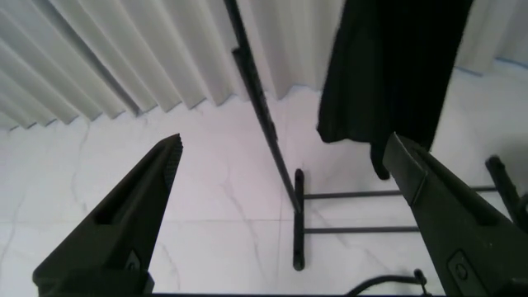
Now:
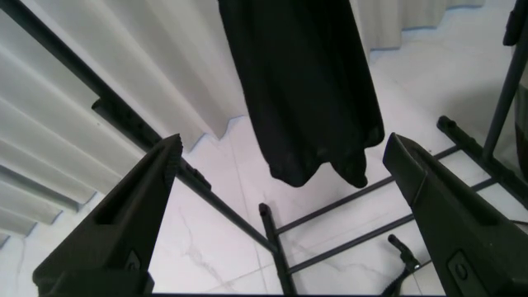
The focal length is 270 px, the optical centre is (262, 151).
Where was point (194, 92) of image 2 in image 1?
[273, 50]
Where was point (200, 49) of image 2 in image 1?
[296, 13]
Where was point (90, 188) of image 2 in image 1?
[154, 100]
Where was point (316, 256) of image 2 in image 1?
[330, 228]
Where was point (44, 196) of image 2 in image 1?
[116, 94]
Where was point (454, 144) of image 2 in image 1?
[493, 184]
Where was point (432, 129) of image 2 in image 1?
[480, 165]
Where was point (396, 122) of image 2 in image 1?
[447, 145]
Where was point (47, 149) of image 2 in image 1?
[134, 56]
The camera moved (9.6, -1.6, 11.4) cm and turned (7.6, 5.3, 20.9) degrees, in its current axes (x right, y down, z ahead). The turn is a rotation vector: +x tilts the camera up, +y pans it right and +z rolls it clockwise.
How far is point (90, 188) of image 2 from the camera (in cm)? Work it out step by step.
Match in image 1: (154, 100)
Lens distortion: small
Without the rotation = (154, 100) rotated by (-7.6, -5.3, -20.9) degrees = (120, 182)
Parallax in x = 120 - 90 = 30 px
Pixels from centre = 120 - 262 = -142 px
Depth = (focal length * move right - pixels from centre * move ahead) / parallax = (270 * 9.6 - (-142) * 11.4) / 30 = (2592 - (-1618.8)) / 30 = 4210.8 / 30 = 140.4 cm
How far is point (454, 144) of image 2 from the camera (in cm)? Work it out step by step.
Match in image 1: (493, 184)
Lens distortion: small
Without the rotation = (493, 184) rotated by (-7.6, -5.3, -20.9) degrees = (457, 141)
Parallax in x = 457 - 454 = 3 px, too small to triangulate
Depth by eye ≈ 88.1 cm
